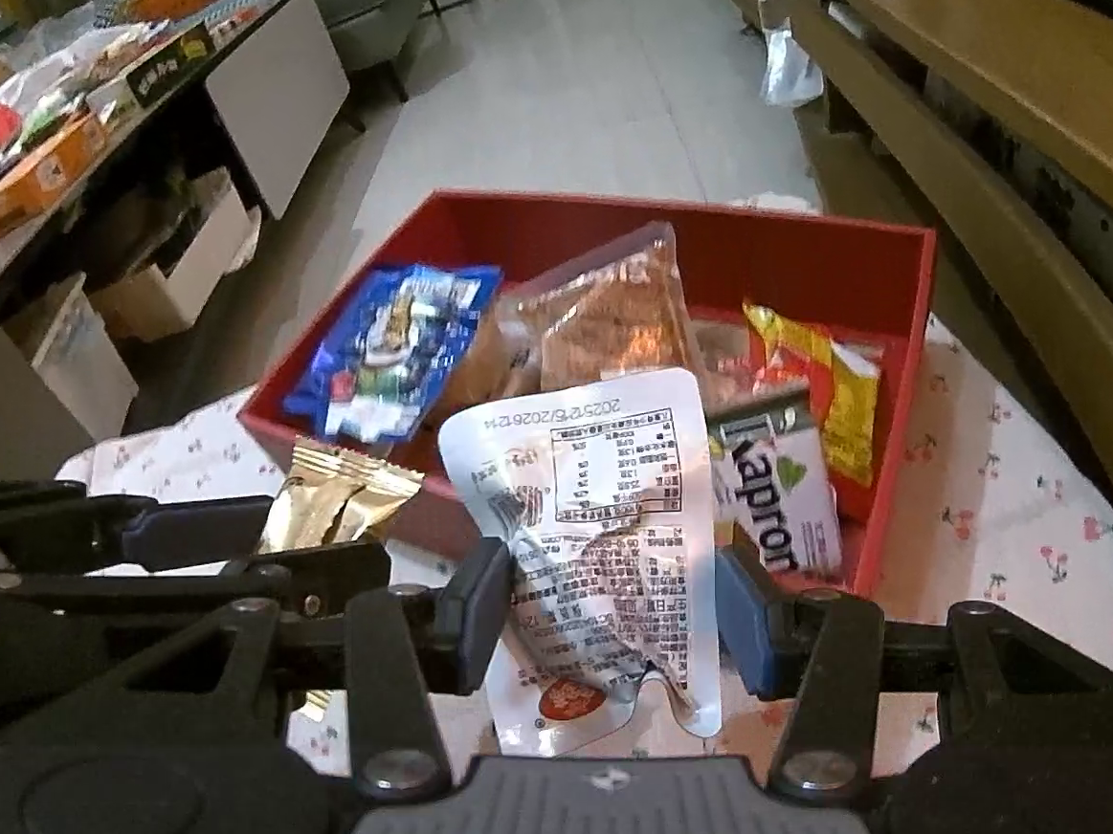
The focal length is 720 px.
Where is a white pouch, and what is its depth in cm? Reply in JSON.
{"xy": [593, 481], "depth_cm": 15.1}
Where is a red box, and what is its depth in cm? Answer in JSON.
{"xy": [859, 278], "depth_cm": 32.7}
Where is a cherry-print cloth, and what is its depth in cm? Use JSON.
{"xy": [997, 520], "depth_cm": 26.8}
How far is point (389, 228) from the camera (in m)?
1.134
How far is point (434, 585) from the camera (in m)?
0.308
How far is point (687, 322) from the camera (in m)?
0.311
